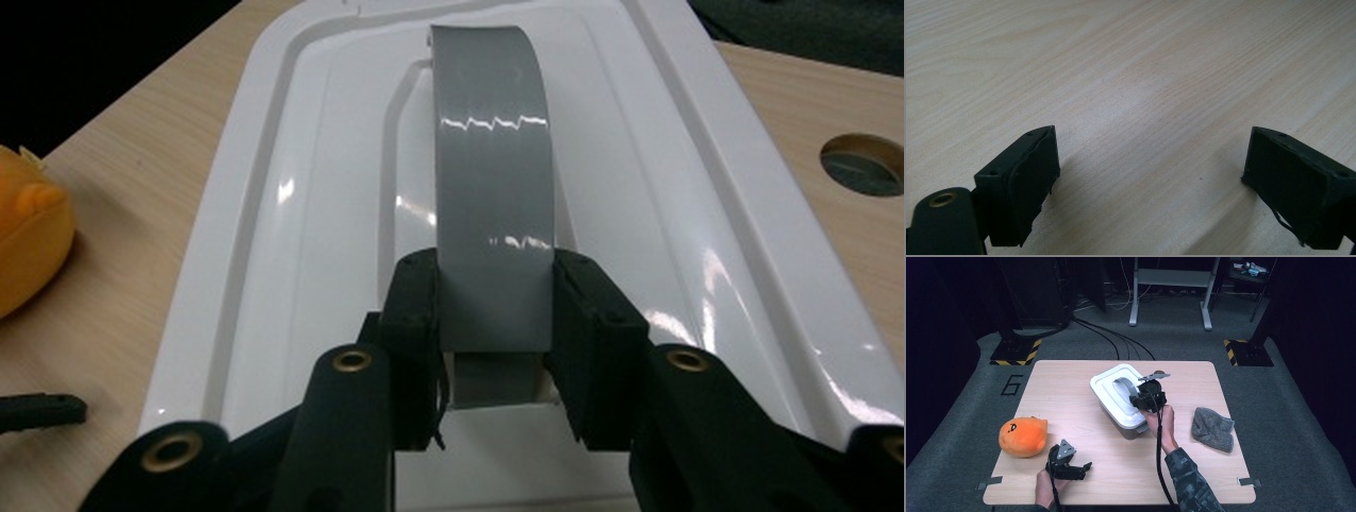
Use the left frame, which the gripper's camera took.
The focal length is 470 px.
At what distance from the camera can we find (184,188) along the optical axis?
0.339 m

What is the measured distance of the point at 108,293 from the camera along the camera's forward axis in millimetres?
299

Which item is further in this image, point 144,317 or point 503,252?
point 144,317

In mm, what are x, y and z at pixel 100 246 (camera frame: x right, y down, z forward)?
(-244, -6, 321)

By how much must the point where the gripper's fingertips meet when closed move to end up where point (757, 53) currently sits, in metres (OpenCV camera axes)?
(0.213, -0.152, 0.220)

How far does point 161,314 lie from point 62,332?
0.214 feet

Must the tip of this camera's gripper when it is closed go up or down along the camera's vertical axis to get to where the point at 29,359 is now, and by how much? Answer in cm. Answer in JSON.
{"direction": "down", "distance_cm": 5.7}

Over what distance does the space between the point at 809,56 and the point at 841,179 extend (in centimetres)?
123.0

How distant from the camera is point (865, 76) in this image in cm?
30.8

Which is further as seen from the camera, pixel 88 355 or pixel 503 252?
pixel 88 355

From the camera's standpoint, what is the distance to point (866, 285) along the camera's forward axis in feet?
0.767

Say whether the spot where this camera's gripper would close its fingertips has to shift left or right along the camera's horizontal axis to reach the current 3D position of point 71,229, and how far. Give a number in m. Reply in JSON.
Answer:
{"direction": "left", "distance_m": 0.258}

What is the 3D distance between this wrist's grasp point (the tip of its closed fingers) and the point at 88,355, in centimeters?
28.6

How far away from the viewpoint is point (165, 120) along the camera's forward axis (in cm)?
38.5

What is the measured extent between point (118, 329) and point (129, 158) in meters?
0.157

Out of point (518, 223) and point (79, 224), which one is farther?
point (79, 224)

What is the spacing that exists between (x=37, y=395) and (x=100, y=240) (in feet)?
0.407

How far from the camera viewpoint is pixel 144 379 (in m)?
0.263

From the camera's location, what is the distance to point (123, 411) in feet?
0.837

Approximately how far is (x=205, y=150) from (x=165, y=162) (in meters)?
0.033

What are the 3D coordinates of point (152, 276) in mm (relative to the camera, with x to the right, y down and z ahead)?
(-195, 14, 301)

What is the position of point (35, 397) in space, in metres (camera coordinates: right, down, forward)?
(-0.213, 0.073, 0.236)

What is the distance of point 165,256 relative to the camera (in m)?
0.308

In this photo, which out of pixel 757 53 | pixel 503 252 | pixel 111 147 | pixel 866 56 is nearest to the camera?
pixel 503 252

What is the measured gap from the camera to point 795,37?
122.3 cm

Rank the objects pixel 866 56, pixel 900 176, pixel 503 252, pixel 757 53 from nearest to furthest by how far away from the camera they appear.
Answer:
pixel 503 252, pixel 900 176, pixel 757 53, pixel 866 56

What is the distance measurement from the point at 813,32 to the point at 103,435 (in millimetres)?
1659
